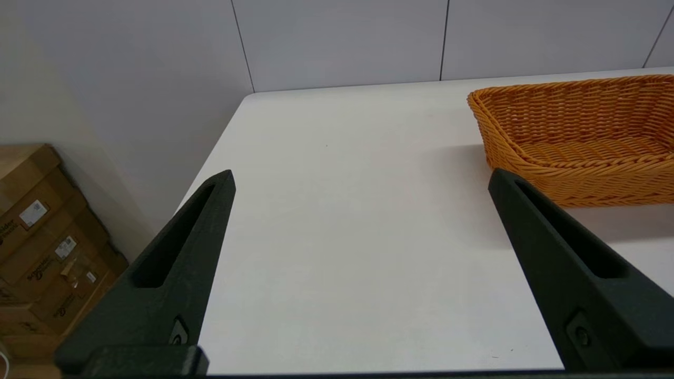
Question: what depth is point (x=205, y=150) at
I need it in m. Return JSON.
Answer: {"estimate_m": 0.812}

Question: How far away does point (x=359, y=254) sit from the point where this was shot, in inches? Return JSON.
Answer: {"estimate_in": 14.6}

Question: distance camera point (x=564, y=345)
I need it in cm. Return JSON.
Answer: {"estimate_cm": 8.2}

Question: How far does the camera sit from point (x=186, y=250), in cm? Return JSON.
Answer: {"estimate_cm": 8.1}

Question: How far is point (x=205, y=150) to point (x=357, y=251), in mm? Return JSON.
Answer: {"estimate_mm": 581}

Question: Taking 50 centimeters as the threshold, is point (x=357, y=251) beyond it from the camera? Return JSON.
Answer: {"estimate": false}

